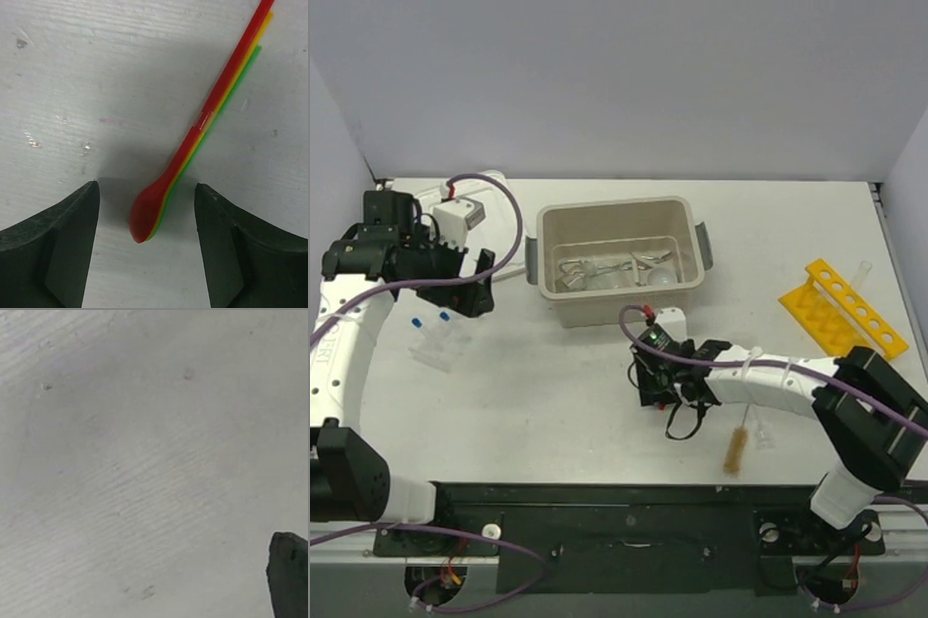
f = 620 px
| the surface at x=3, y=335 ↔ the surface at x=33, y=458 distance (centimeters) | 7 |
| camera depth of the surface at x=116, y=611 (centimeters) | 36 |
| the surface at x=33, y=458 camera depth (centimeters) | 34 |
| the surface at x=259, y=333 camera range (centimeters) | 34 |
| measured depth of the surface at x=3, y=335 (centimeters) | 32 |
